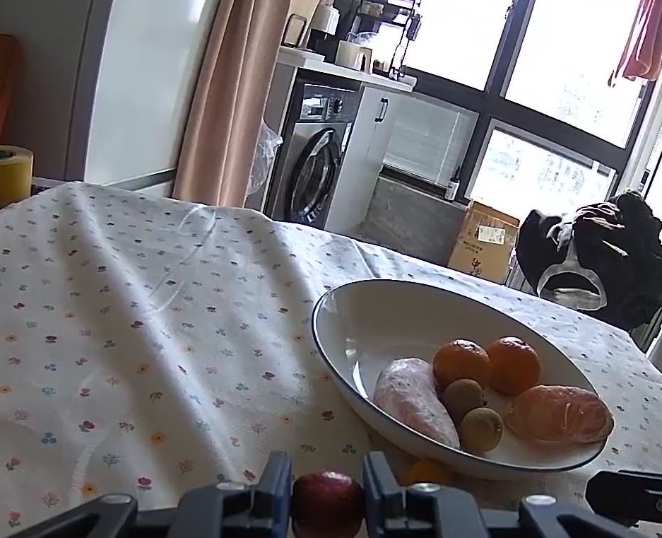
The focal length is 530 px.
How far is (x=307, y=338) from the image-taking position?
1.214 ft

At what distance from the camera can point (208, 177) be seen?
4.255 ft

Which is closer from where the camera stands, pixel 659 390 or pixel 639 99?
pixel 659 390

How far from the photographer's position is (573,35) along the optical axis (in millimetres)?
2422

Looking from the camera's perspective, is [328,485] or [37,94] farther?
[37,94]

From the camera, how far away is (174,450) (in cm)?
23.5

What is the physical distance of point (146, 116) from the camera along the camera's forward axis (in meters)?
1.068

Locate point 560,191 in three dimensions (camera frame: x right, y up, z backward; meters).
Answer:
(1.281, 0.462, -2.742)

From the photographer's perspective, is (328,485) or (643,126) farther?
(643,126)

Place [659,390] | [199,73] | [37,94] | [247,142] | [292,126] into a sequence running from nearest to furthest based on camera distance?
1. [659,390]
2. [37,94]
3. [199,73]
4. [247,142]
5. [292,126]

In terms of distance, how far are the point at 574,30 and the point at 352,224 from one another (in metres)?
1.648

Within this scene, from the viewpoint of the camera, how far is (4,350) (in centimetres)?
26.1

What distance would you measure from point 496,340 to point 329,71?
1.572 m

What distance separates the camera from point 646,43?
67.88 inches

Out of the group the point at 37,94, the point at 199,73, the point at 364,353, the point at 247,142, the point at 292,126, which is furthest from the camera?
the point at 292,126

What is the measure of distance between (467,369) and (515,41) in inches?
108.14

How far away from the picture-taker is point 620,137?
2488 millimetres

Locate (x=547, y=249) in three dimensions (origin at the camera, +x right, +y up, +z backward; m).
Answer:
(0.551, 0.062, -1.263)

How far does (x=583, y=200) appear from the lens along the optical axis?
2.690 metres

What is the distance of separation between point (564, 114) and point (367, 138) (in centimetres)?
111.9

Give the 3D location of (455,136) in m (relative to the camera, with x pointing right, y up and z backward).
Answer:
(0.704, 0.772, -2.893)

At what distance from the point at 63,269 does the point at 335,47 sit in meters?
1.863

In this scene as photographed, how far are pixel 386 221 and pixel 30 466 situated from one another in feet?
9.364
